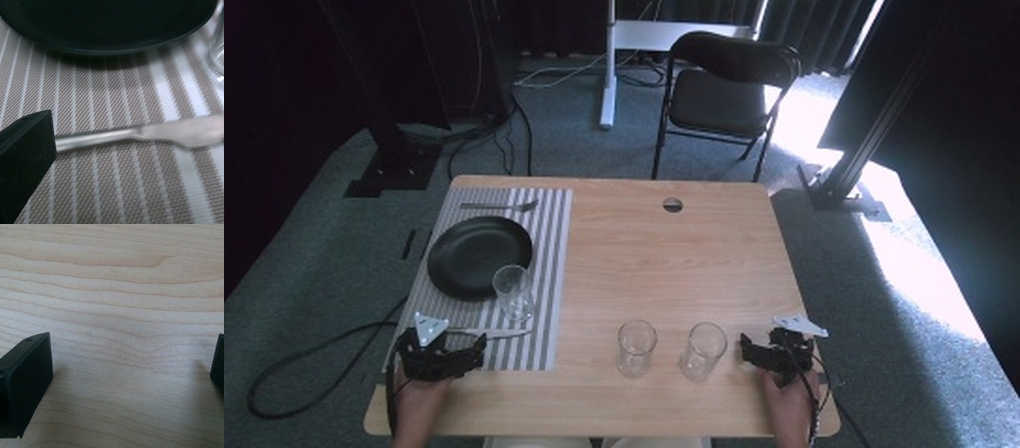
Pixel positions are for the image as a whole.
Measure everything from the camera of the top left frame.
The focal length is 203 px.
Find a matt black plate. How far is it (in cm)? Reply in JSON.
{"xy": [107, 22], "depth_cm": 19.6}
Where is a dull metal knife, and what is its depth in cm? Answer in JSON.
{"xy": [180, 131], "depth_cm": 13.4}
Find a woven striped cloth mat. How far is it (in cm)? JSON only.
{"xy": [92, 187], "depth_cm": 11.8}
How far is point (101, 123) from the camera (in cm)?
14.1
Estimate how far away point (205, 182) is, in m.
0.120
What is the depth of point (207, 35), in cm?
19.4
